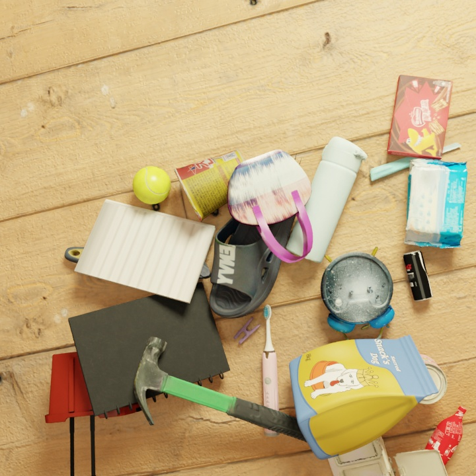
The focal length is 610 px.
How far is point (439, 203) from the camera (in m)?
0.959
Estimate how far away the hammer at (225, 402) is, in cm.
98.6
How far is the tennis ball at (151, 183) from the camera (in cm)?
104.6
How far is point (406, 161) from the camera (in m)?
1.007
